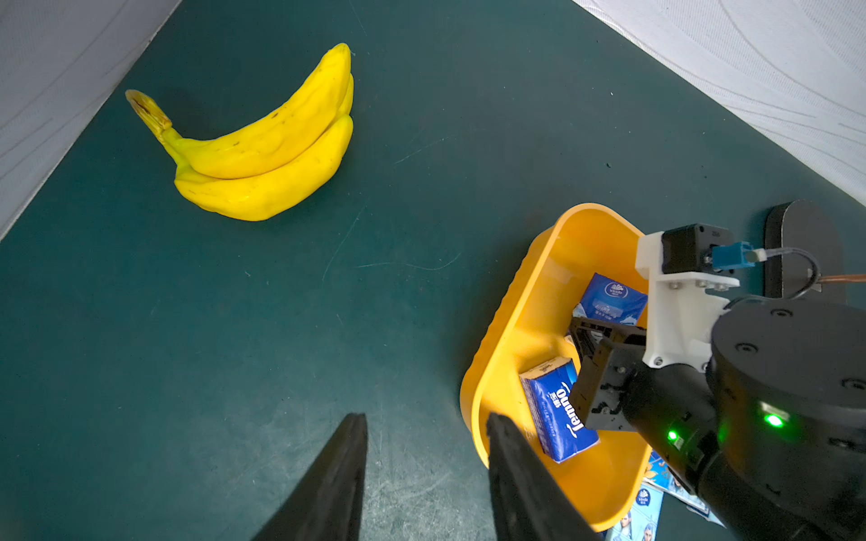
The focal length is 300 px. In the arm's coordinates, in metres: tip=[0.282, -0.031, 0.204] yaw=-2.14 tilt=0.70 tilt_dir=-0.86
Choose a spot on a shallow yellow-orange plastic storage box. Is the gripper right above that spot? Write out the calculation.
Shallow yellow-orange plastic storage box: at (591, 243)
Going straight down, the gripper lands at: (380, 364)
Gap right in the image ≈ 0.220 m
Gap up in the image ≈ 0.114 m
Image right, in the arm's axes = (cos(yaw), sin(yaw)) = (cos(-2.14), sin(-2.14)) = (-0.539, -0.842)
Image up, in the arm's axes = (-sin(yaw), cos(yaw)) = (0.842, -0.539)
Move = gap right × image right + gap up × image up = 0.220 × (-0.539, -0.842) + 0.114 × (0.842, -0.539) = (-0.023, -0.247) m
Target = tip + move = (0.282, -0.031) + (-0.023, -0.247) = (0.259, -0.278) m
Length of the move = √((-0.023)² + (-0.247)²) = 0.248 m
Lined up (within 0.02 m)? 0.248 ≥ 0.02, so no
